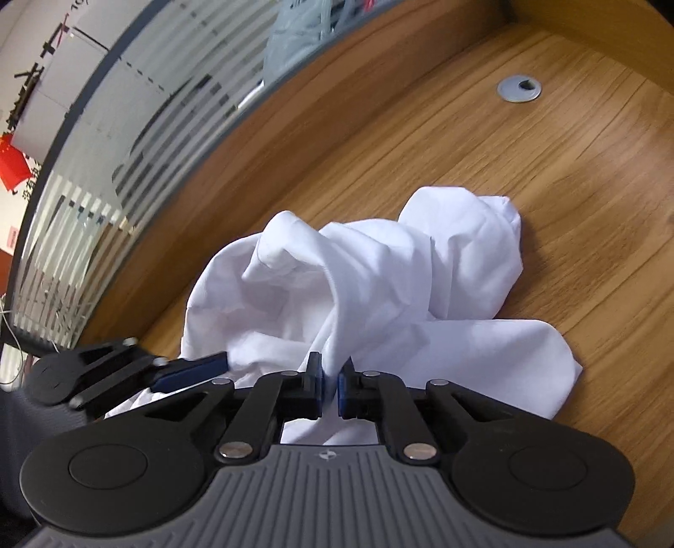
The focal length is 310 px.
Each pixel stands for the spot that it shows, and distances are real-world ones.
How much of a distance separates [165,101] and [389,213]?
358 mm

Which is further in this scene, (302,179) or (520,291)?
(302,179)

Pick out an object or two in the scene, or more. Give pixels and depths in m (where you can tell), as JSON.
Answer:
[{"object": "crumpled white garment", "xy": [362, 295], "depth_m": 0.129}, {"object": "wooden tabletop", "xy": [548, 177], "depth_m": 0.220}, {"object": "grey cable grommet", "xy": [518, 89]}]

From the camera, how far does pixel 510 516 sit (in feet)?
0.11

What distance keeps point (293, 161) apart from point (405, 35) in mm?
253

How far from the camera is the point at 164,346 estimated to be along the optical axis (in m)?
0.51

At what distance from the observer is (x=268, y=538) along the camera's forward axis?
3.4 cm

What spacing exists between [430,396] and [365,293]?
58 mm

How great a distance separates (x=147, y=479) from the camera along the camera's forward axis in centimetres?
4.1

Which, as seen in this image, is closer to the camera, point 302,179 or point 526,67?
point 526,67

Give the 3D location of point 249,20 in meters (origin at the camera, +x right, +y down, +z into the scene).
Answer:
(-0.113, -0.391, 0.329)

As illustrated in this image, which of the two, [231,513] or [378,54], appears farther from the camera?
[378,54]

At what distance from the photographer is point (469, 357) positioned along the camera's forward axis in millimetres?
150

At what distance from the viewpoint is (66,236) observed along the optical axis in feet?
1.28

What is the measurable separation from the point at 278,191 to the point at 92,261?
357 millimetres

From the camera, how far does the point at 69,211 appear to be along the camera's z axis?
36.9 centimetres

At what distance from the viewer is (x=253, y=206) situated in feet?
1.53

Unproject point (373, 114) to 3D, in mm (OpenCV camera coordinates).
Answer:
(66, -240, 391)
